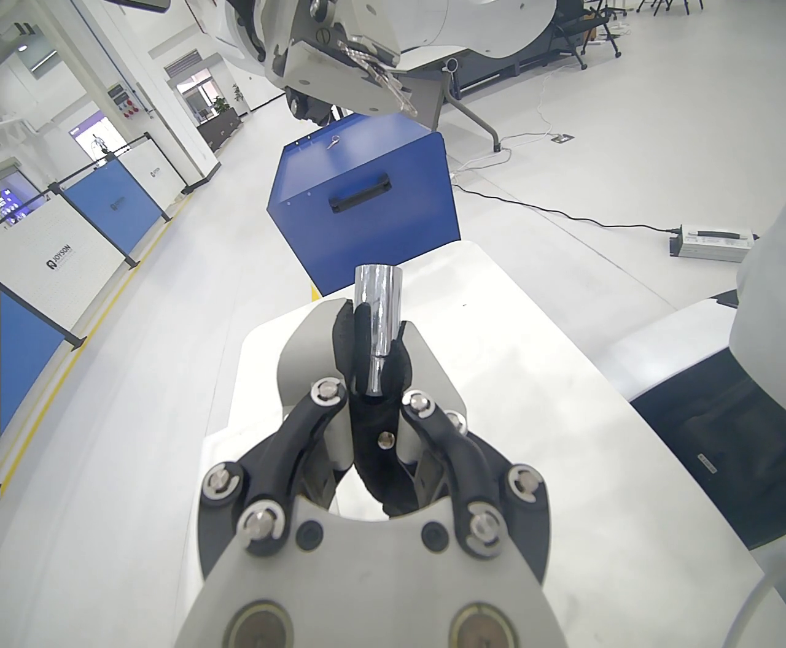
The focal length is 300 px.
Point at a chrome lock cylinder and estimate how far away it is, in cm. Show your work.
Position in the image: (377, 318)
Endpoints: (374, 395), (378, 264)
Span in the image = sqrt((378 - 374)^2 + (395 - 264)^2) = 131 px
Physical span: about 5.1 cm
Depth = focal length * physical span / span in the image = 300 * 5.1 / 131 = 11.7 cm
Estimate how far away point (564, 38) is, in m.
3.05
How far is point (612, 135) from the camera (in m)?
1.88
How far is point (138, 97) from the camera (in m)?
4.10
